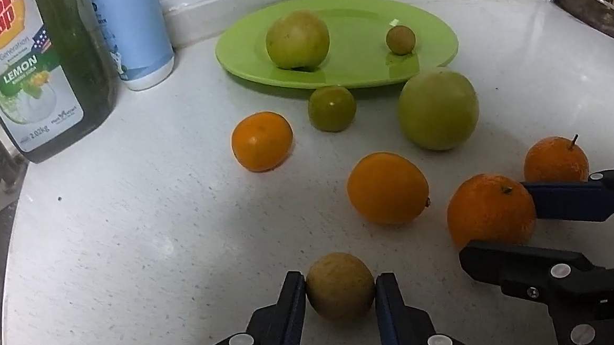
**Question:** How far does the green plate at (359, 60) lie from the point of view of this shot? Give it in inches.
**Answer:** 9.9 in

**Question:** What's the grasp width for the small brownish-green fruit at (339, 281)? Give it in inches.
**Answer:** 1.0 in

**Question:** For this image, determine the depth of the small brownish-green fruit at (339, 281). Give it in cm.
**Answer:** 11.3 cm

